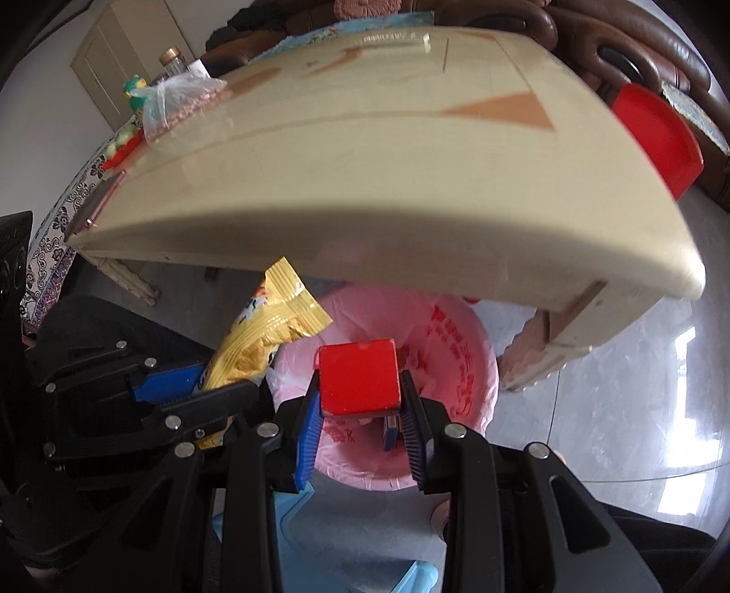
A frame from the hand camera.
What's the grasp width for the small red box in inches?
1.2
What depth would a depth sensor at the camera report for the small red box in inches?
4.1
